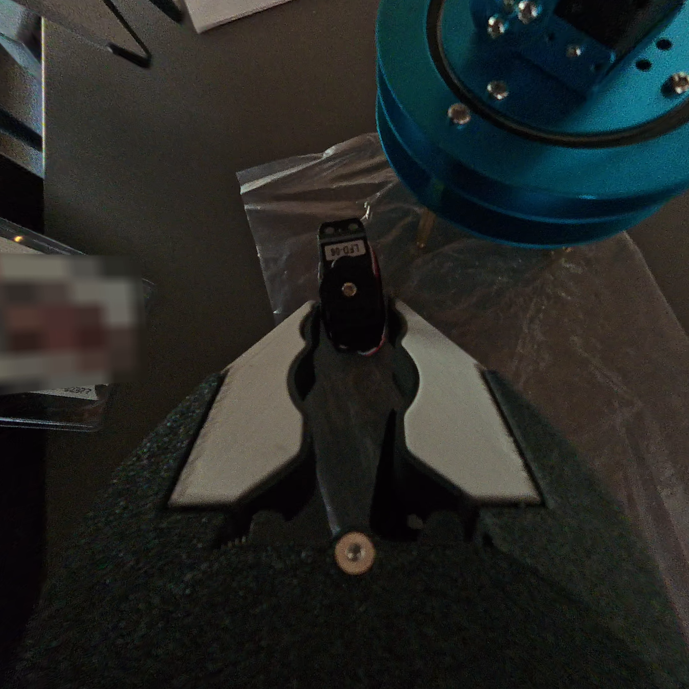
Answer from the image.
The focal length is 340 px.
Input: What's the distance to point [376, 236] from the camera position, in centimeters? Tell me briefly.
Output: Maybe 17.1 centimetres.
Input: Can you tell me which is farther away, the bag at [522, 327] or the servo at [348, 284]? Tell me briefly.
Output: The more distant is the bag.
Input: For this image, determine the depth of point [298, 407]. (in centimeters) Tell me briefly.
Output: Depth: 8.5 centimetres.
Input: How far is point [389, 96] from where the picture was taken, in centimeters? Tell me briefly.
Output: Roughly 10.6 centimetres.
Input: From where this photo was taken, how far away is point [491, 437], in centimeters? Tell me briefly.
Output: I'd say 7.4 centimetres.
Input: Point [214, 69] — depth, in centimeters? Tell me briefly.
Output: 20.1 centimetres from the camera.
Input: Does the gap between the lens and point [145, 500] exceed 4.2 centimetres? Write 1 for yes and 0 for no.
Output: 1
Input: What's the z-distance of point [300, 221] from the camera, in centimeters? Tell me briefly.
Output: About 17.6 centimetres.
